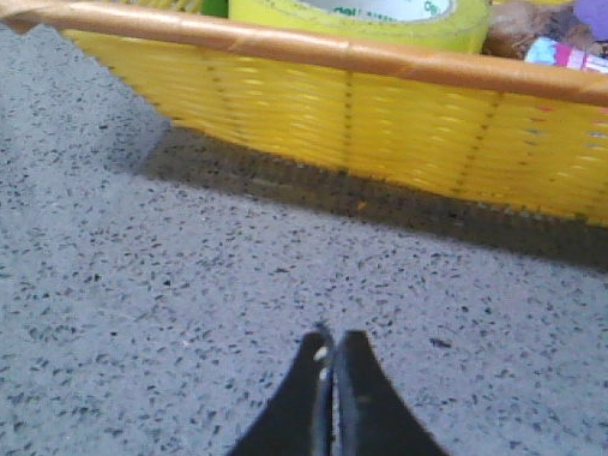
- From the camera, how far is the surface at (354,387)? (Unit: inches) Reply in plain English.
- Estimated at 3.5 inches.
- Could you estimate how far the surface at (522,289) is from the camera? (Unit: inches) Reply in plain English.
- It's roughly 7.7 inches from the lens.
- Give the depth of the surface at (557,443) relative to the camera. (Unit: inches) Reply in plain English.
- About 6.0 inches from the camera.
